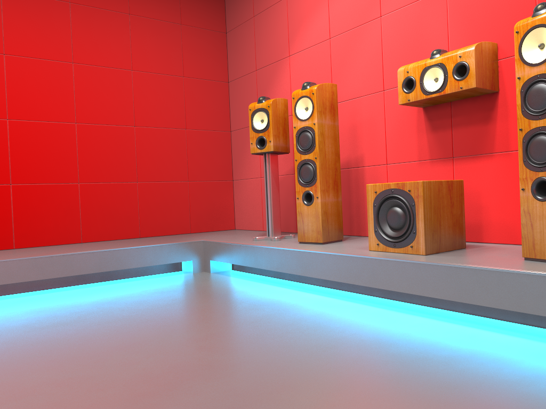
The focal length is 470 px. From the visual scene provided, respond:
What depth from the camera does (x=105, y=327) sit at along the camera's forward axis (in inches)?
85.4

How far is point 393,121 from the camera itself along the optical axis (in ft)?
10.3

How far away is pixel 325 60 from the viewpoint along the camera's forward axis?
3.65 metres

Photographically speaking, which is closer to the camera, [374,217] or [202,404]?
[202,404]

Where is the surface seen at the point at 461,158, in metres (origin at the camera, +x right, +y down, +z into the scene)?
(1.10, -0.27, 2.76)

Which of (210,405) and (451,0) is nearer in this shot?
(210,405)

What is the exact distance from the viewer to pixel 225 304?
2519 mm

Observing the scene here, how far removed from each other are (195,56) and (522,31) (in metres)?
3.27

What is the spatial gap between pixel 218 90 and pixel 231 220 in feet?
4.29

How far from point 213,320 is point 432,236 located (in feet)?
3.69

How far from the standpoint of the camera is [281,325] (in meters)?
2.06

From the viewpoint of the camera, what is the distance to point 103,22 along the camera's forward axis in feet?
13.4

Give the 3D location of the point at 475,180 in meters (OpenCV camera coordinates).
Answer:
(1.16, -0.14, 2.70)

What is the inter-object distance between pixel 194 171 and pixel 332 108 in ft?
6.23

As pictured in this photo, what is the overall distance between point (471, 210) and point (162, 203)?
272 centimetres

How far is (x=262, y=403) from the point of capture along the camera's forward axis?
50.7 inches

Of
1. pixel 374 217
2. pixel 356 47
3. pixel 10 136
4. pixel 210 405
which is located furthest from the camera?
pixel 10 136

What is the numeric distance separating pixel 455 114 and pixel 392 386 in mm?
1911

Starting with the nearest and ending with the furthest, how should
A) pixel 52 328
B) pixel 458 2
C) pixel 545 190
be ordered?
pixel 545 190 < pixel 52 328 < pixel 458 2

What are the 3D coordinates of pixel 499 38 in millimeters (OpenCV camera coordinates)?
(1222, -898, 2548)

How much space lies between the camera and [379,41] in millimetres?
3214

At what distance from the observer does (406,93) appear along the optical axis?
278 centimetres

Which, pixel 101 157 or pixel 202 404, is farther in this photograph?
pixel 101 157
